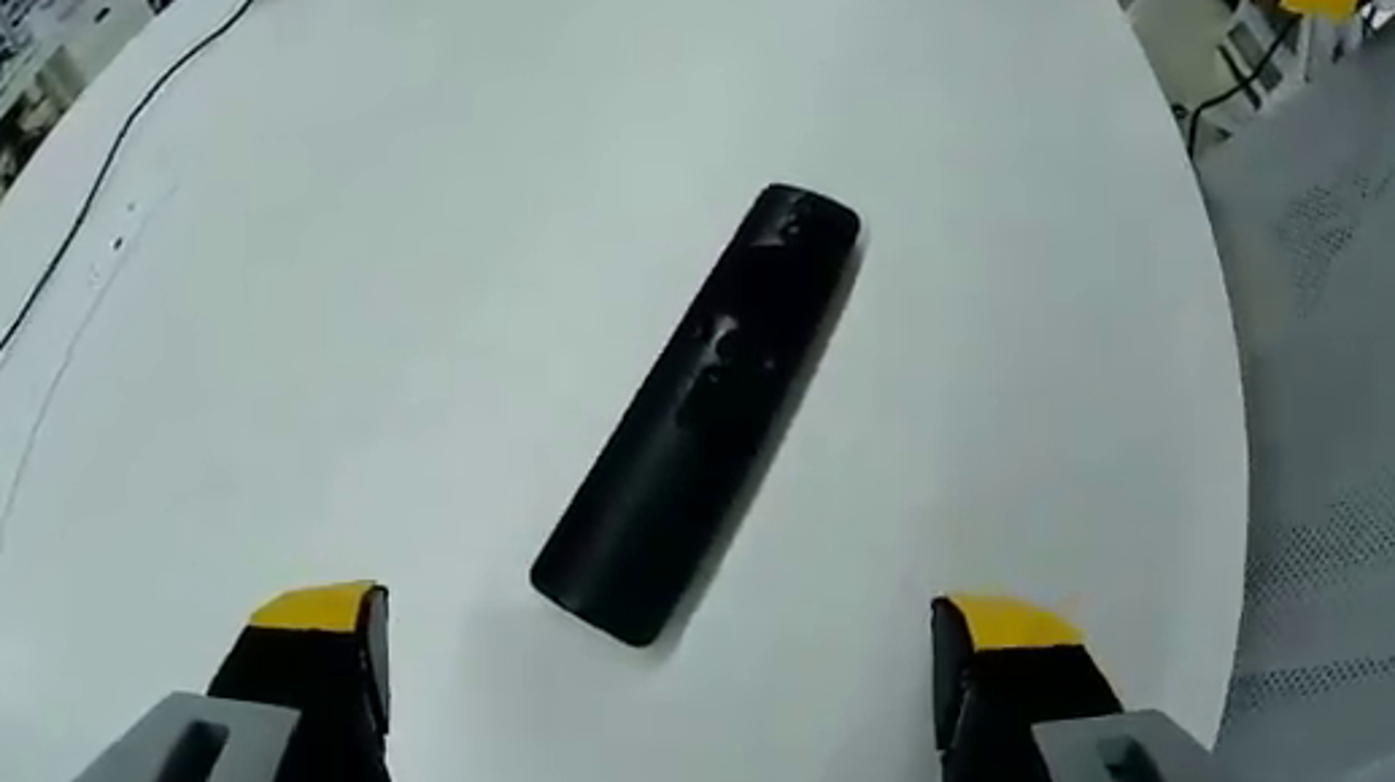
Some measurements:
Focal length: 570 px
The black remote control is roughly 3.7 cm across.
